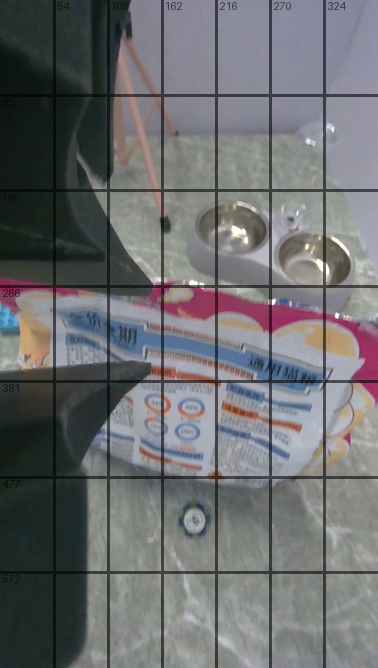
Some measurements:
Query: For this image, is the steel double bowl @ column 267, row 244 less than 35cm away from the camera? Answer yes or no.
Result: No
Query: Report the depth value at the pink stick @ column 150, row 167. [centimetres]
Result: 62.1
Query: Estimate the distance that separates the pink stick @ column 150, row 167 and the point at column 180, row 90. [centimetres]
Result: 29.4
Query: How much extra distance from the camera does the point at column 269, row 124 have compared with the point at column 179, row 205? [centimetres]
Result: 14.3
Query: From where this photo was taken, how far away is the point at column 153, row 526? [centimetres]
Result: 42.6
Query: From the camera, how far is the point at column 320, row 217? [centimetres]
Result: 69.7
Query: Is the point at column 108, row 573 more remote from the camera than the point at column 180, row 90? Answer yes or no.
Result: No
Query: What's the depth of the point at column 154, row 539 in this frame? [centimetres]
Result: 41.8
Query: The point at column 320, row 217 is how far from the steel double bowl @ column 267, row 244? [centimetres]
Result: 19.3
